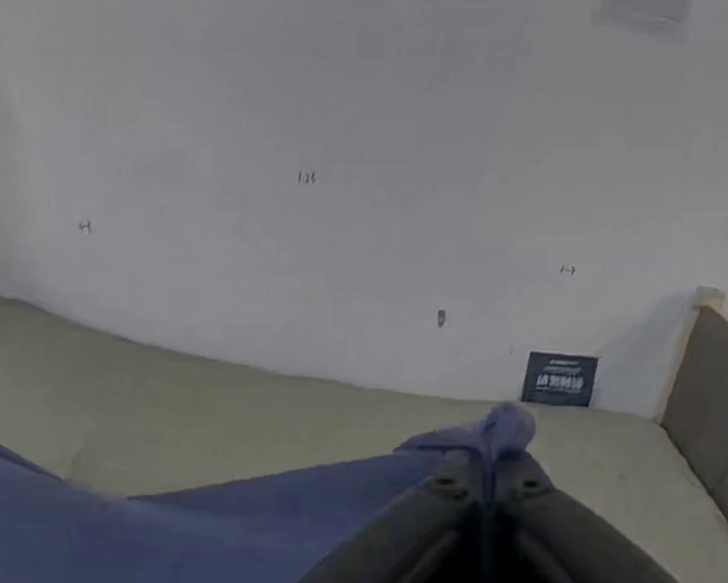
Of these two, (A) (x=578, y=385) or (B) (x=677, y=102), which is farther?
(A) (x=578, y=385)

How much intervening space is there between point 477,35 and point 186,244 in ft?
2.691

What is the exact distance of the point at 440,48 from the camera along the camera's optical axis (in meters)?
0.908

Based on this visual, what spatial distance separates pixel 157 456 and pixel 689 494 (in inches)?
39.39

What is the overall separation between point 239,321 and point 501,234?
2.189 feet

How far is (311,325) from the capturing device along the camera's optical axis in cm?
117.4

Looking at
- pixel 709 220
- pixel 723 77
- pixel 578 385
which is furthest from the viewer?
pixel 578 385

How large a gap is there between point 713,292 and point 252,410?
1071 millimetres

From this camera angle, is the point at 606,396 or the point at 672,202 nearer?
the point at 672,202

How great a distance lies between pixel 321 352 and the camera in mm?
1195

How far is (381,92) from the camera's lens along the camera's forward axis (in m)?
0.963

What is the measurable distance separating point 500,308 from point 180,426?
0.743 m

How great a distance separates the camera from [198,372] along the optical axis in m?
1.148

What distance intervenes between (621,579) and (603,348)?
1155mm

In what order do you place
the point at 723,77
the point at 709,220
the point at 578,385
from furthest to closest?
the point at 578,385 > the point at 709,220 > the point at 723,77

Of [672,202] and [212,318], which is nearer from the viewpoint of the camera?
[672,202]

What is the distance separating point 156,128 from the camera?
42.31 inches

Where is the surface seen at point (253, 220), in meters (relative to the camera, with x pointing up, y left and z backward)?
(0.156, 0.257, -1.108)

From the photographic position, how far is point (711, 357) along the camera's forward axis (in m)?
0.831

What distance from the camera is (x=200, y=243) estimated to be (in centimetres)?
115.0

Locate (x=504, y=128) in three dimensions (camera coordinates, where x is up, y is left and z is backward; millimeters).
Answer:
(340, -284, -944)

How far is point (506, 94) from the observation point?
91.8cm

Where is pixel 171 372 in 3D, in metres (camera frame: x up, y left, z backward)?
(-0.197, 0.469, -1.130)
